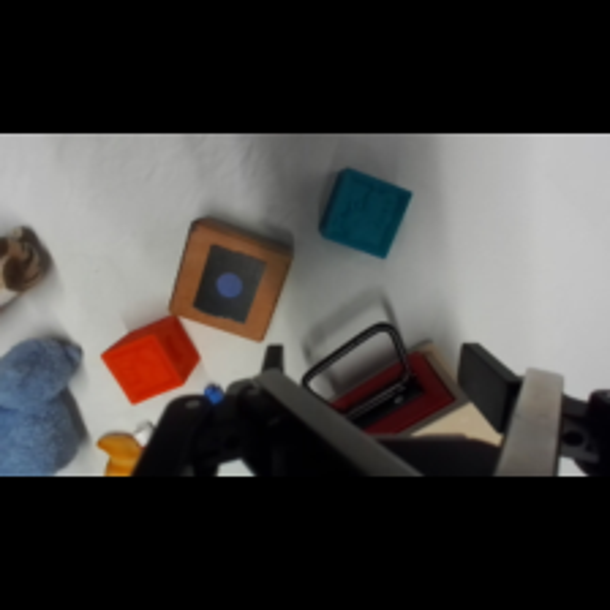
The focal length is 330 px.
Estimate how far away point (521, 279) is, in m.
0.326
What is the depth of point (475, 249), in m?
0.317
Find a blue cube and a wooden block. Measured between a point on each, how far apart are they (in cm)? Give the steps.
Blue cube: pixel (366, 213), depth ≈ 25.7 cm
Wooden block: pixel (232, 281), depth ≈ 28.2 cm
Offset across the image ≈ 12.1 cm
Depth offset = 28.2 - 25.7 = 2.5 cm
Straight-line distance = sqrt(offset across the image^2 + depth offset^2) = sqrt(12.1^2 + 2.5^2) = 12.4 cm
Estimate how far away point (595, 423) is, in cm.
9.7
